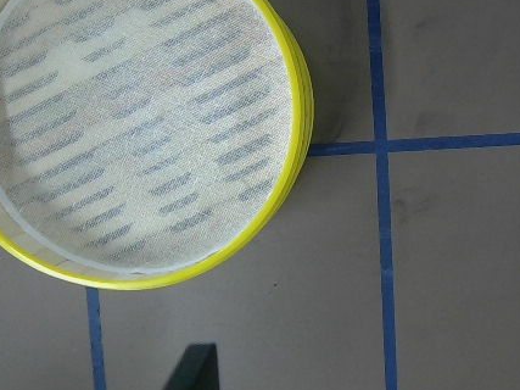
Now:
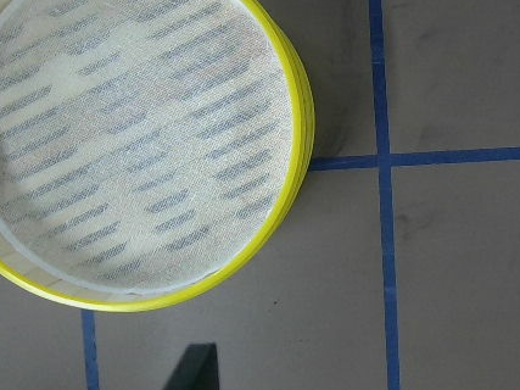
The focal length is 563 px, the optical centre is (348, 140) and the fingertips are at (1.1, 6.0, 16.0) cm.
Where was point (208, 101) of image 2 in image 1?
[210, 87]
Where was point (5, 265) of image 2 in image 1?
[14, 244]
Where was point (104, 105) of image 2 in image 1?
[108, 91]
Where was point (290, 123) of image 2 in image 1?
[290, 108]
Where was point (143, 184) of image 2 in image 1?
[147, 167]
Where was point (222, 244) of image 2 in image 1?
[224, 225]
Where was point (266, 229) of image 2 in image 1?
[266, 211]
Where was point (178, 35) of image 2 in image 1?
[181, 23]
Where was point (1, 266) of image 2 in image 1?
[11, 245]
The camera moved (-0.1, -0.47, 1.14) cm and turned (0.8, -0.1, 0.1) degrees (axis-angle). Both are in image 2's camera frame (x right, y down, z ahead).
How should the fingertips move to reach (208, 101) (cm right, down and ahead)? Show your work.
Match in image 1: (210, 87)
Lens distortion: small
Corrected for the turn = (210, 87) rotated by (-0.8, 0.1, -0.1) degrees = (211, 95)
Parallax in y = 95 - 101 = -6 px, too small to triangulate
Depth: about 35.5 cm
Right of the camera = (x - centre x) * depth / focal length = (208 - 348) * 35.5 / 563 = -8.8 cm
Down from the camera = (y - centre y) * depth / focal length = (101 - 140) * 35.5 / 563 = -2.5 cm
From the fingertips = (right, down, depth) - fingertips = (-8.8, -2.5, 35.5) - (1.1, 6.0, 16.0) = (-9.9, -8.5, 19.5) cm
Between the fingers? no
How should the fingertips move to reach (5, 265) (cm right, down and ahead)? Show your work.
Match in image 1: (14, 244)
Lens distortion: small
Corrected for the turn = (14, 244) rotated by (-0.8, 0.1, -0.1) degrees = (15, 253)
Parallax in y = 253 - 265 = -12 px
Pixels from centre = 253 - 140 = 113 px
Depth = (focal length * move down - pixels from centre * move ahead) / parallax = (563 * (-0.47) - 113 * 1.14) / (-12) = (-264.61 - 128.82) / (-12) = -393.43 / (-12) = 32.8 cm
Right of the camera = (x - centre x) * depth / focal length = (5 - 348) * 32.8 / 563 = -20.0 cm
Down from the camera = (y - centre y) * depth / focal length = (265 - 140) * 32.8 / 563 = 7.3 cm
From the fingertips = (right, down, depth) - fingertips = (-20.0, 7.3, 32.8) - (1.1, 6.0, 16.0) = (-21.1, 1.3, 16.8) cm
Between the fingers? no
